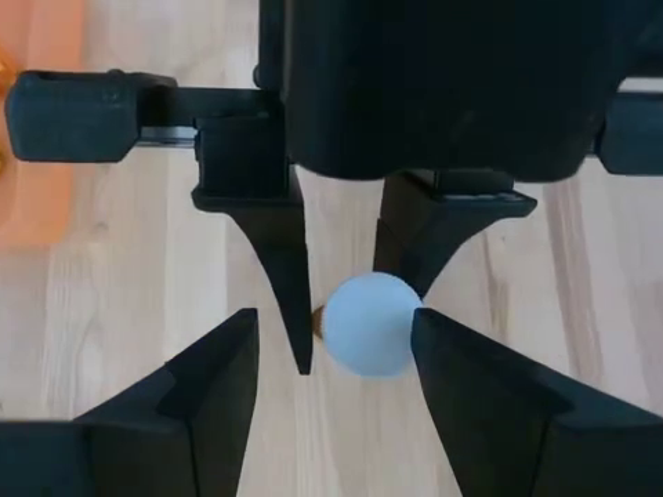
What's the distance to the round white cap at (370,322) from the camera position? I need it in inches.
Approximately 4.4 inches.
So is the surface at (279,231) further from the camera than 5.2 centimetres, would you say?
Yes
